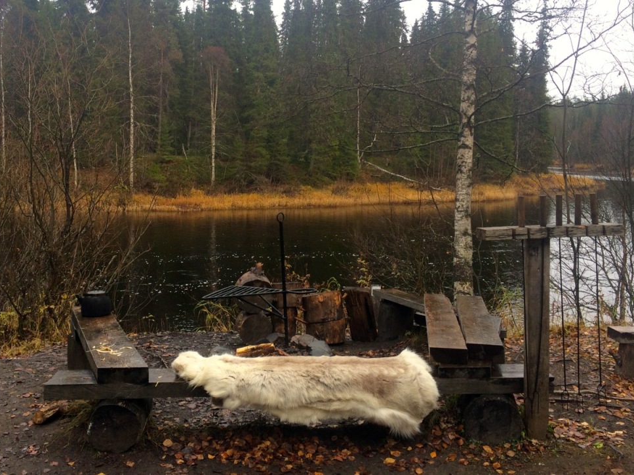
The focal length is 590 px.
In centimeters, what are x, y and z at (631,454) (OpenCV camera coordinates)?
(203, 140, 381)

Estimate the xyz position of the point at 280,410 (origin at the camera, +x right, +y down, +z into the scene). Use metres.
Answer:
(-0.23, 1.11, 3.80)

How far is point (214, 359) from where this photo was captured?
3928mm

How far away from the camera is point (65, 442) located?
392 centimetres

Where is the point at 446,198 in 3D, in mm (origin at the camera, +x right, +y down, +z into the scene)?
(4738, -1443, 21654)

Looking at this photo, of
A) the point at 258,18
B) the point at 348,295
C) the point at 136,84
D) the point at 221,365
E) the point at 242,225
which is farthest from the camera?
the point at 258,18

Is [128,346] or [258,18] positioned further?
[258,18]

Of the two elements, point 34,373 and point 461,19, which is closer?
point 34,373

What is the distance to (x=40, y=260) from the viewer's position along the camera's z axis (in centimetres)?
821

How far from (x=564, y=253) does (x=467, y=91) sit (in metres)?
6.84

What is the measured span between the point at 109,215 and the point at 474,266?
9.34 meters

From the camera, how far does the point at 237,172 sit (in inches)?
1387

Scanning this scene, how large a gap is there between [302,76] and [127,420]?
205 inches

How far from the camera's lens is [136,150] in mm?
9515

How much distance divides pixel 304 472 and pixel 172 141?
115 ft

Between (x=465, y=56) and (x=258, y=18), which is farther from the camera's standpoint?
(x=258, y=18)

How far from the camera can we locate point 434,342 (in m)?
3.94

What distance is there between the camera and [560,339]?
23.6ft

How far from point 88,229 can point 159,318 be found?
3.23m

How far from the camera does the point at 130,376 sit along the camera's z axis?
3770mm

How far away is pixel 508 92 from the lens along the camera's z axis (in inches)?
335

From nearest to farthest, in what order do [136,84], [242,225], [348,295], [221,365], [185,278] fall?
[221,365], [348,295], [185,278], [242,225], [136,84]

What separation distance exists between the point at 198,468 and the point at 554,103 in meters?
6.49
